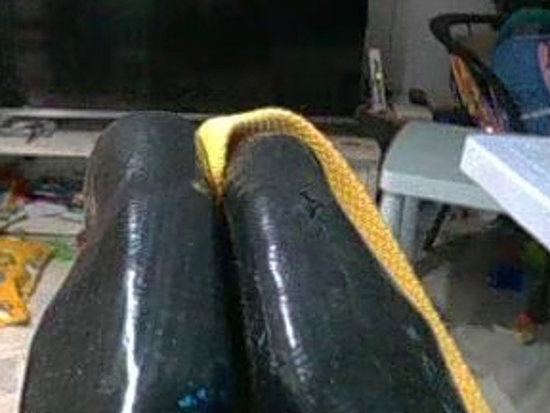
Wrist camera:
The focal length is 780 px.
**Question:** Need depth of the spot at pixel (128,220) from the camera.
**Answer:** Maybe 6.9 cm.

**Question:** Does the gap between the lens and the spot at pixel (239,218) exceed 10 cm?
**Answer:** no

**Question:** how far apart the spot at pixel (264,199) and the spot at pixel (232,260)
**Answer:** They're about 0.7 cm apart.

**Question:** what's the real distance the spot at pixel (92,176) to the spot at pixel (239,218)
**Answer:** ~2.1 cm

**Question:** What distance is there between the spot at pixel (128,220) and the spot at pixel (121,169)?
**Answer:** Somewhere around 1.2 cm.

